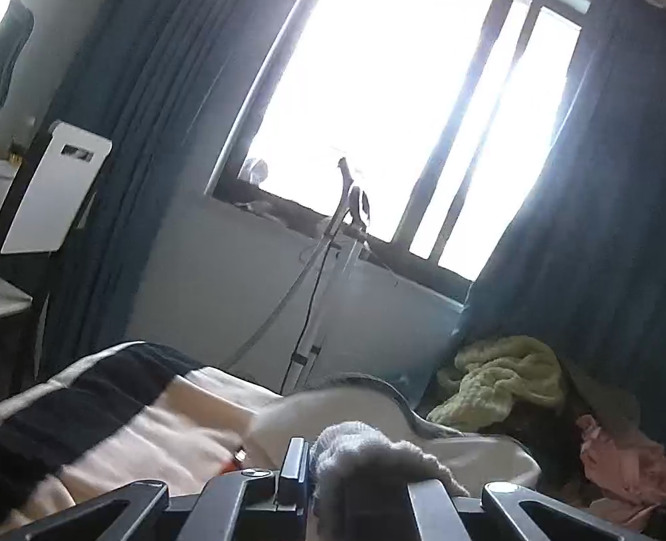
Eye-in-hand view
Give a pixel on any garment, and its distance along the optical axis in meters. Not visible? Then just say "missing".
(x=338, y=407), 0.49 m
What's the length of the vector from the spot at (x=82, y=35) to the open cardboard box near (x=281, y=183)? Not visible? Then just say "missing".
missing
